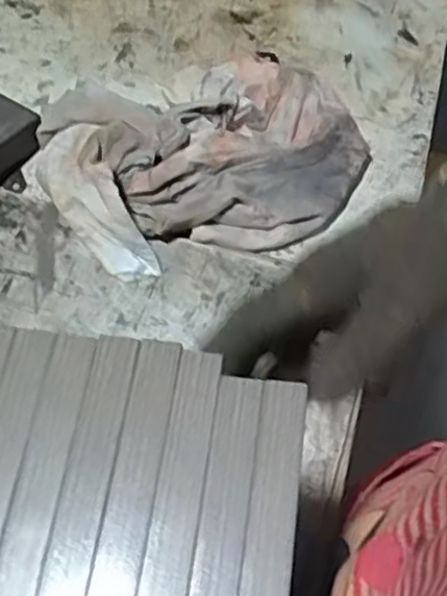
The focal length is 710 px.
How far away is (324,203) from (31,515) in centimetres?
35.2

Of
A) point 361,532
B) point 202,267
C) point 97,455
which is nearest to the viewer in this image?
point 97,455

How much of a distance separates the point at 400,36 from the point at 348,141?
0.160 m

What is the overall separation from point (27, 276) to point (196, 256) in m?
0.119

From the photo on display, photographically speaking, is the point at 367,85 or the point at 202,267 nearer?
the point at 202,267

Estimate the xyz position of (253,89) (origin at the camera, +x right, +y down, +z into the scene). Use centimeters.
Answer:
(2.4, -16.7, 57.3)

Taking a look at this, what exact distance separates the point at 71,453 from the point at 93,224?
27.9 cm

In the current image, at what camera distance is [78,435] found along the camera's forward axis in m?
0.237

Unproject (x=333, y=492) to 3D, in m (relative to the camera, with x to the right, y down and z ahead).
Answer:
(0.067, 0.117, 0.423)

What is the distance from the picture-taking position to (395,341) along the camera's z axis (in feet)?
0.983

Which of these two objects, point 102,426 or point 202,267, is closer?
point 102,426

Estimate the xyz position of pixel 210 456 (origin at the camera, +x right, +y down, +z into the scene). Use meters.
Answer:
(-0.004, 0.053, 0.234)

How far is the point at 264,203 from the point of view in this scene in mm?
511

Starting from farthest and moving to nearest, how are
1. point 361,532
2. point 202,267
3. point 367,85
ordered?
point 367,85, point 202,267, point 361,532

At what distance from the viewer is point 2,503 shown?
0.224 m

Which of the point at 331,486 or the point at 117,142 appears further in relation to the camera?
the point at 117,142

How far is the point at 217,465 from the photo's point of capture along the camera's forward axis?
23.3 cm

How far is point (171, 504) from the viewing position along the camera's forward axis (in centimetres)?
22.7

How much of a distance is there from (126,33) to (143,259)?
0.258 meters

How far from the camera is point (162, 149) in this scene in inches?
20.13

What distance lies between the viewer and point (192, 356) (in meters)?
0.249

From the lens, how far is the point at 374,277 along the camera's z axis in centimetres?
31.3

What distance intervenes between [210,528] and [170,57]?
1.612 ft
